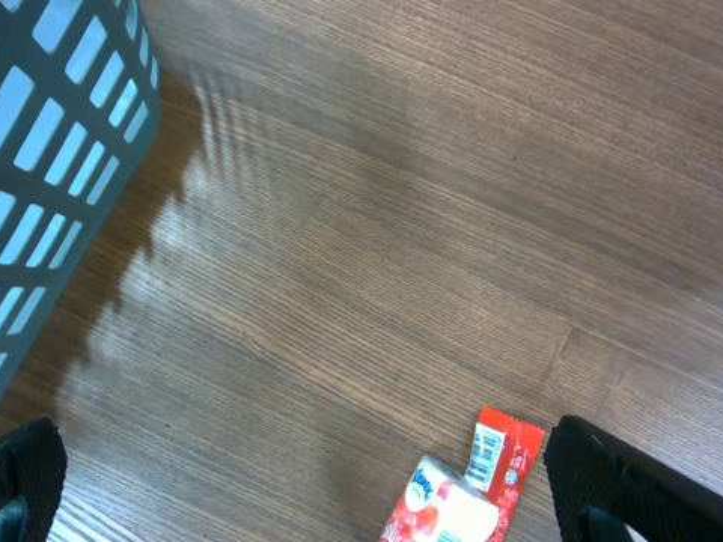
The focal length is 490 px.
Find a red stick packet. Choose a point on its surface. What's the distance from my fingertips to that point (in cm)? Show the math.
Where the fingertips would meet: pixel (303, 445), depth ≈ 9.5 cm
Red stick packet: pixel (506, 446), depth ≈ 27.0 cm
Forward = object depth - fingertip depth = 27.0 - 9.5 = 17.5 cm
Right of the fingertips ≈ 11.1 cm
Down from the fingertips ≈ 6.3 cm
Total distance = √(forward² + right² + down²) = √(17.5² + 11.1² + 6.3²) = 21.7 cm
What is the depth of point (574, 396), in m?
0.28
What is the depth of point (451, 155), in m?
0.29
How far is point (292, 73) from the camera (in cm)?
30.0
